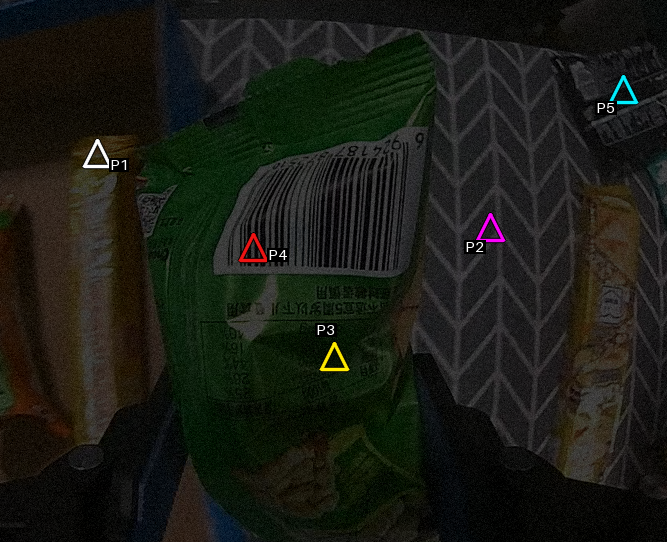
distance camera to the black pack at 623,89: 29.0 centimeters.
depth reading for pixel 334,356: 8.2 centimeters.
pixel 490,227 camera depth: 29.9 centimeters.
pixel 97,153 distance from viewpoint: 26.1 centimeters.
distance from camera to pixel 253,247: 7.9 centimeters.
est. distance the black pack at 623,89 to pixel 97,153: 35.4 centimeters.
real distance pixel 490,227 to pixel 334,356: 24.2 centimeters.
